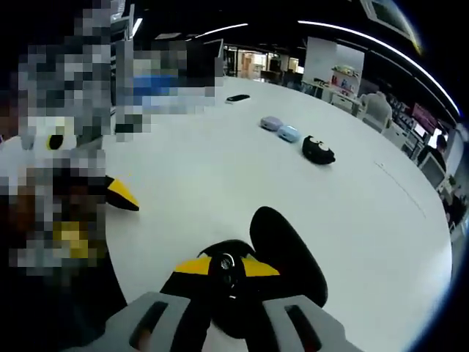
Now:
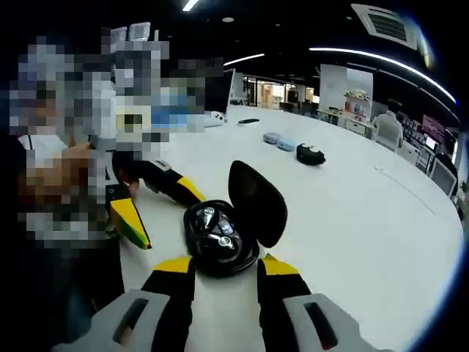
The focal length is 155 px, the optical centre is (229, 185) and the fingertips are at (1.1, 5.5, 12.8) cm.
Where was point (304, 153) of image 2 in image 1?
[313, 150]
